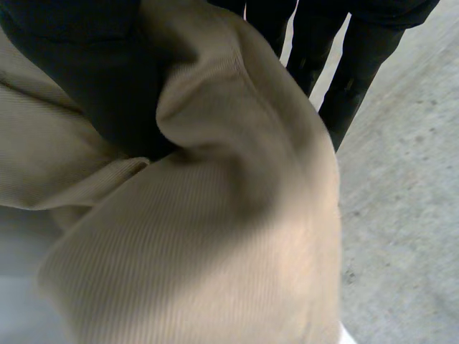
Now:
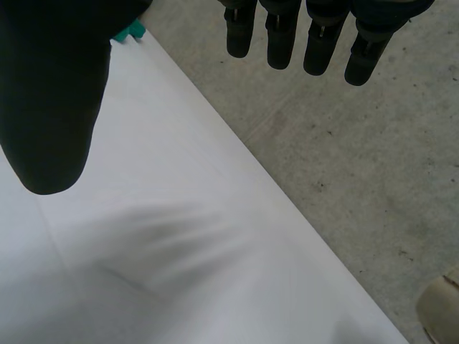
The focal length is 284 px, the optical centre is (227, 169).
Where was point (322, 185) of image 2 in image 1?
[352, 275]
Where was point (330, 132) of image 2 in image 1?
[357, 213]
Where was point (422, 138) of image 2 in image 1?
out of view
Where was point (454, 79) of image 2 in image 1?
out of view
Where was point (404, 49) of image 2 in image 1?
[431, 130]
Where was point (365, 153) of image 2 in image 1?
[401, 239]
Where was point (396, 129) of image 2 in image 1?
[435, 214]
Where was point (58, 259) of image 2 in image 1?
out of view
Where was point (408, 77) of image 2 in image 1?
[440, 159]
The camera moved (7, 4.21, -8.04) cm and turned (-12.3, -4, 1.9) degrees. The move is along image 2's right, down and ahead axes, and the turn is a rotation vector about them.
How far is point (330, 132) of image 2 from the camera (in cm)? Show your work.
Match in image 1: (357, 213)
Lens distortion: small
With the camera's turn undone = (357, 213) rotated by (12.3, 4, -1.9) degrees = (381, 147)
Parallax in x = 381 − 330 = 51 px
Pixels from centre = 381 − 227 = 154 px
Depth = (focal length × move right − pixels from centre × move ahead) / parallax = (284 × 7 − 154 × (-8.04)) / 51 = (1988 − (-1238.16)) / 51 = 3226.16 / 51 = 63.3 cm
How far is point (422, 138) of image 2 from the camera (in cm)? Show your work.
Match in image 1: out of view, so can't triangulate
Estimated depth ≈ 54.0 cm
